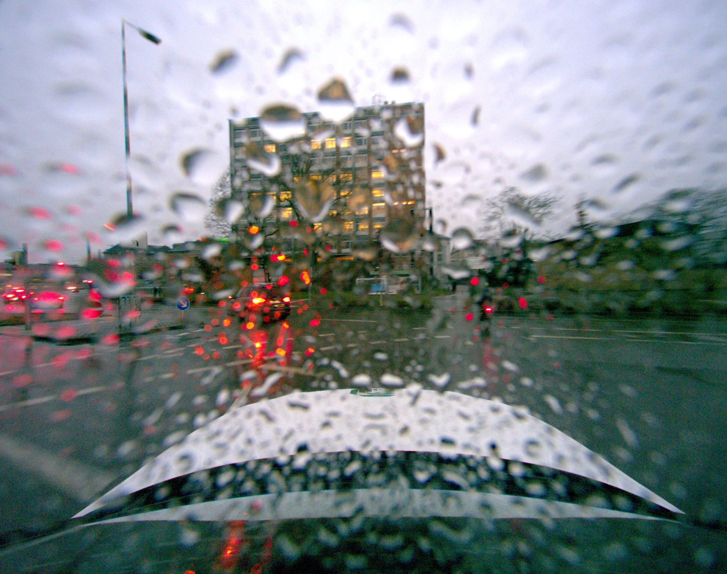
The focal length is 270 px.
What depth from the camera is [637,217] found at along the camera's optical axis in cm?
2082

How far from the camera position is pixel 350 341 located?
7.82 meters

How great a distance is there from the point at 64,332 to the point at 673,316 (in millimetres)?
26084

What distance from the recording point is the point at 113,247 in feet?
31.8

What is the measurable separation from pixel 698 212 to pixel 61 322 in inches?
1329

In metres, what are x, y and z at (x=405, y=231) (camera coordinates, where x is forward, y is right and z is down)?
(56.64, 7.64, -11.07)

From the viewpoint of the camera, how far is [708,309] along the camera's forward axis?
14.0 meters

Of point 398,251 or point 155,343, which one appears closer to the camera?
point 155,343

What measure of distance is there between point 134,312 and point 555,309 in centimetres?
2011

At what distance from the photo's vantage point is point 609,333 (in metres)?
8.61

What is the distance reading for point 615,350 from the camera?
6361 millimetres

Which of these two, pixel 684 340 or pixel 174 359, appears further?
pixel 174 359

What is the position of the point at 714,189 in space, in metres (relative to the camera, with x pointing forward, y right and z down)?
(17.74, 22.59, -6.15)

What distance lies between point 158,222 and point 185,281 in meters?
2.57

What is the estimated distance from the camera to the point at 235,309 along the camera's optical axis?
12.7m

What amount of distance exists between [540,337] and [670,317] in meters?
12.0

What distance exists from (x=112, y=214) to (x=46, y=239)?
2320 millimetres

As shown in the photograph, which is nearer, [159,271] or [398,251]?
[159,271]

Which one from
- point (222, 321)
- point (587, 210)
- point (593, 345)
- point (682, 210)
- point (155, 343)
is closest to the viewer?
point (593, 345)

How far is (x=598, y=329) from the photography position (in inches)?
371

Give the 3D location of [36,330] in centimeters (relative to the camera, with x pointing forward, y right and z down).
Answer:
(823, -1005, 135)

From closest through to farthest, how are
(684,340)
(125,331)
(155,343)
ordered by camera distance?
(684,340) < (125,331) < (155,343)

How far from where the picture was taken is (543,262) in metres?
37.1
